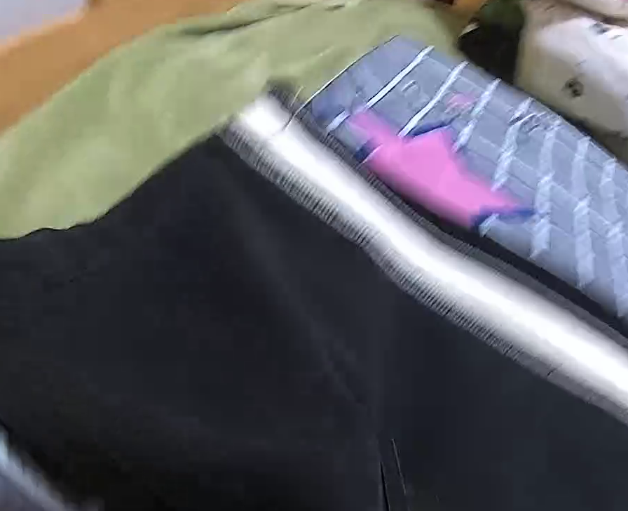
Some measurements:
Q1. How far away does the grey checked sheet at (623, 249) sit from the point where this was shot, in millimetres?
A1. 317 millimetres.

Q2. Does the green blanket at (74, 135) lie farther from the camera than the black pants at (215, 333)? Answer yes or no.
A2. Yes.

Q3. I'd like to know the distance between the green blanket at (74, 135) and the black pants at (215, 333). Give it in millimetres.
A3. 181 millimetres.

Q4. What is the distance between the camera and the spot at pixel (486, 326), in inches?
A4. 7.1 inches.

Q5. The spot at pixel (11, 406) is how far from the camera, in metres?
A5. 0.097 metres.

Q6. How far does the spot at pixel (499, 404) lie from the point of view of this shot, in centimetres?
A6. 15.3 centimetres.

